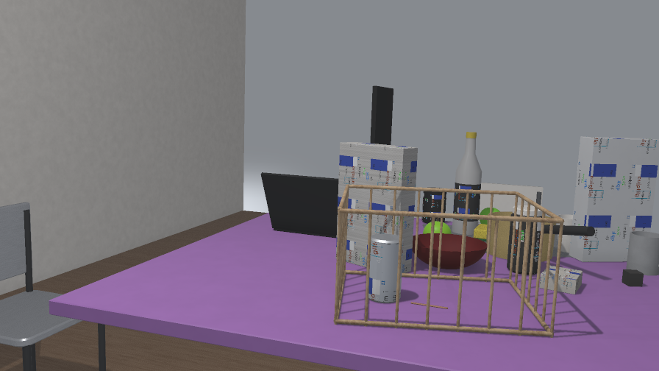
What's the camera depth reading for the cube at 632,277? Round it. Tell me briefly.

Close to 125 centimetres.

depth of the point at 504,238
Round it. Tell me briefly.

Close to 144 centimetres.

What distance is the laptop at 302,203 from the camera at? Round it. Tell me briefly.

Estimated at 159 centimetres.

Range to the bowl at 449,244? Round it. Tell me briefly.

145 centimetres from the camera.

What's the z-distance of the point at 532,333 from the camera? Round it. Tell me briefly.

The depth is 96 centimetres.

